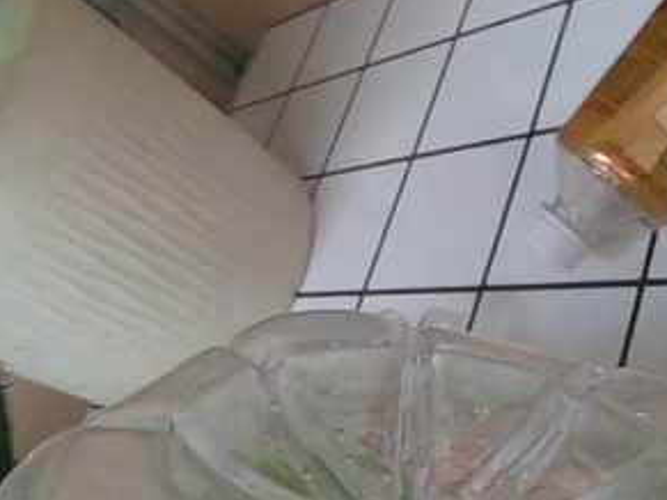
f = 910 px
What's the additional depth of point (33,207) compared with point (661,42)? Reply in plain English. 11.9 centimeters.
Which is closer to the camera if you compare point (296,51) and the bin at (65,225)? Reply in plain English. It looks like the bin at (65,225) is nearer.
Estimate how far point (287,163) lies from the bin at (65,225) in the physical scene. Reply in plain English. Approximately 24.7 centimeters.
